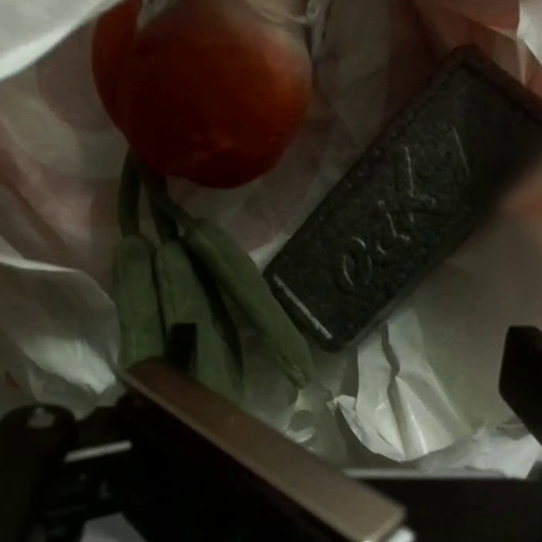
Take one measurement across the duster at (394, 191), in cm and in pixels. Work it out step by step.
True size: about 5.4 cm
Endpoints: (358, 158), (458, 249)
Size in the image = sqrt((458 - 358)^2 + (249 - 158)^2) = 135 px
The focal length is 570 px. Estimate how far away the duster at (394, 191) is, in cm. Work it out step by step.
Depth = focal length * true size / size in the image = 570 * 5.4 / 135 = 22.8 cm
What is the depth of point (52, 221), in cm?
26.6
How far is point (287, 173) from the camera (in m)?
0.26
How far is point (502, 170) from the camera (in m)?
0.21
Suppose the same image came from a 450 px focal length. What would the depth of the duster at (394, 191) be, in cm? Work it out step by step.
Depth = focal length * true size / size in the image = 450 * 5.4 / 135 = 18.0 cm
